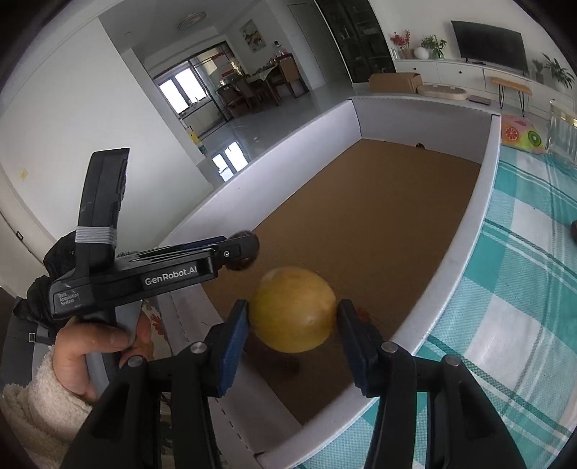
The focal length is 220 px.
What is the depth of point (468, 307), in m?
0.16
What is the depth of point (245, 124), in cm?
333.2
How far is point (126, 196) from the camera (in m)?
1.39
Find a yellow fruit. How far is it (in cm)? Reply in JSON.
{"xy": [293, 305], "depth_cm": 9.4}
